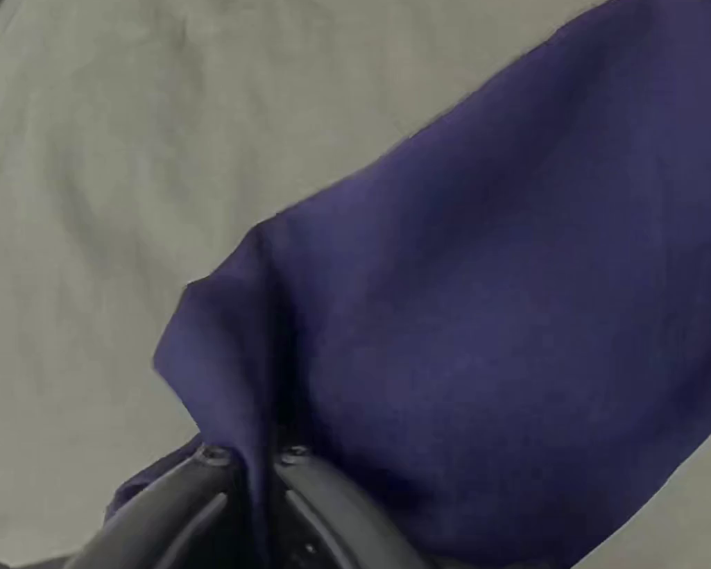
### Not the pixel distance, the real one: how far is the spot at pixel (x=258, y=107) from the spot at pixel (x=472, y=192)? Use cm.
Best guess: 8.5 cm.

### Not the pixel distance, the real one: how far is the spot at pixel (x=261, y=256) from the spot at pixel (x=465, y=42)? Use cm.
Best guess: 11.7 cm.

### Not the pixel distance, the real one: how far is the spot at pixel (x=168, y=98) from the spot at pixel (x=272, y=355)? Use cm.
Best guess: 12.3 cm.

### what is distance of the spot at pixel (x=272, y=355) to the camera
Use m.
It's roughly 0.103 m from the lens.

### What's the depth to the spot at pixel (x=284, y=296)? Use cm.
Looks like 11.1 cm.

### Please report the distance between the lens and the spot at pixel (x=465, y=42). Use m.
That's 0.137 m.

